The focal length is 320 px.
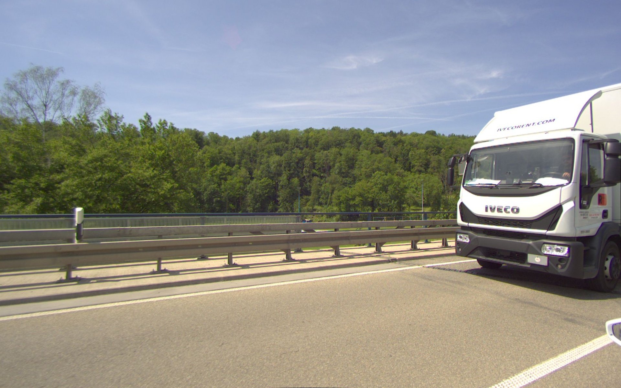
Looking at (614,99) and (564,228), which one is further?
(614,99)

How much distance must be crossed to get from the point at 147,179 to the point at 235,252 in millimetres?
15539

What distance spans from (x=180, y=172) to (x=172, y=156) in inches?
86.9

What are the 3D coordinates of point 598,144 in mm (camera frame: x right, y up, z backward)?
(5035, 883, -5619)

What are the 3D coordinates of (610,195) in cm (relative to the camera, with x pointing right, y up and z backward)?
(543, 1, -582)

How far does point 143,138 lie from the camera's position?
925 inches

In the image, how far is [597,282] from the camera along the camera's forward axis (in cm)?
599

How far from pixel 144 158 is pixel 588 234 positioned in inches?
922

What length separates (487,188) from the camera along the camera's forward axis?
7066mm

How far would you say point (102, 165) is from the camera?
21616 millimetres

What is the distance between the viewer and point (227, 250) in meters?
6.33

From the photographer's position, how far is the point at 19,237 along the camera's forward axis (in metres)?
4.97

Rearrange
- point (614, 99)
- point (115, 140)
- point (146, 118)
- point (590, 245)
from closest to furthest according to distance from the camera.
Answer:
1. point (590, 245)
2. point (614, 99)
3. point (115, 140)
4. point (146, 118)

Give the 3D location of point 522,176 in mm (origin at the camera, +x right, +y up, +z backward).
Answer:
(5017, 470, -7634)

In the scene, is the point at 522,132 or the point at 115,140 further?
the point at 115,140

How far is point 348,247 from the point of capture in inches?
349

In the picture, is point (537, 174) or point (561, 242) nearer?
point (561, 242)

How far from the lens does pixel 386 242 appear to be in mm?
10135

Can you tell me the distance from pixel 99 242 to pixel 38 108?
33.3 m

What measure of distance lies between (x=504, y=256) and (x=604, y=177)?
2574mm

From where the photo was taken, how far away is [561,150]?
20.6ft

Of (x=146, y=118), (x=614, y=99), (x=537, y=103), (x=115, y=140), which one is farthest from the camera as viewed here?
(x=146, y=118)

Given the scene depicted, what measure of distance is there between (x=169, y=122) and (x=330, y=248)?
21333 millimetres
